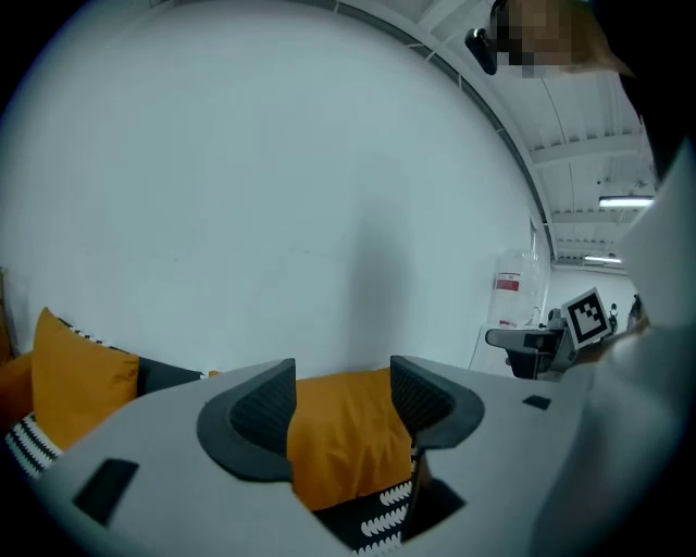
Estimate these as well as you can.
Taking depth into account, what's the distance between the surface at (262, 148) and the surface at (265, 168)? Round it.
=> 0.06 metres
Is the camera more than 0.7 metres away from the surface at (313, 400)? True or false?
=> false
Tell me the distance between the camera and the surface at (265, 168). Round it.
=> 0.35 metres
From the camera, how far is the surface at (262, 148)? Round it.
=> 0.34 metres
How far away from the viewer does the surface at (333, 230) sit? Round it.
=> 0.43 metres
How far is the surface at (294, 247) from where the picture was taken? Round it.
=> 0.40 metres
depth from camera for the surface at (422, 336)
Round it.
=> 0.60 metres
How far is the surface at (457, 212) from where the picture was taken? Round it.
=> 0.64 metres
